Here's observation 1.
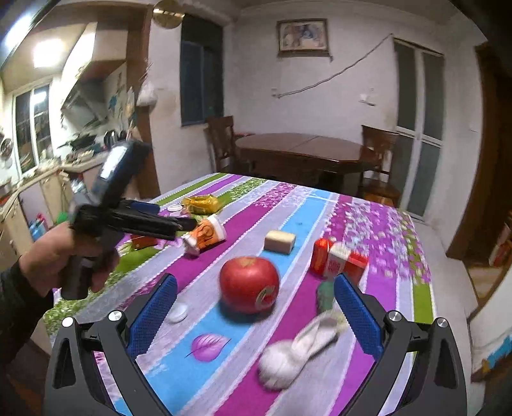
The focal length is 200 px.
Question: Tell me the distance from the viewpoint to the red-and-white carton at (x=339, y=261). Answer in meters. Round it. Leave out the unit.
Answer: 0.25

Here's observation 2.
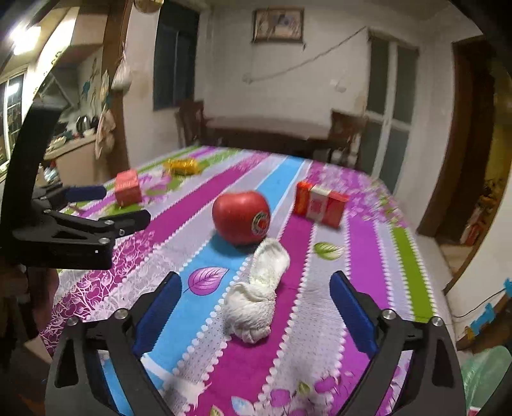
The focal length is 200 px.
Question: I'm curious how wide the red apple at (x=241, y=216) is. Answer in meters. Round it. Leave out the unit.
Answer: 0.07

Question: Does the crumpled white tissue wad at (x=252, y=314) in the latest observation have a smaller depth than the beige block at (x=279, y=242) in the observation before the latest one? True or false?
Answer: true

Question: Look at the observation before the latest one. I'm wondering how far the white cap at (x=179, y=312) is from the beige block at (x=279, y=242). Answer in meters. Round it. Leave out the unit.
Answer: 0.19

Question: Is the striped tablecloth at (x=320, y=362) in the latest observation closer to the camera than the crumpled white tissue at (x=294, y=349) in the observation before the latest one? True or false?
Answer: true

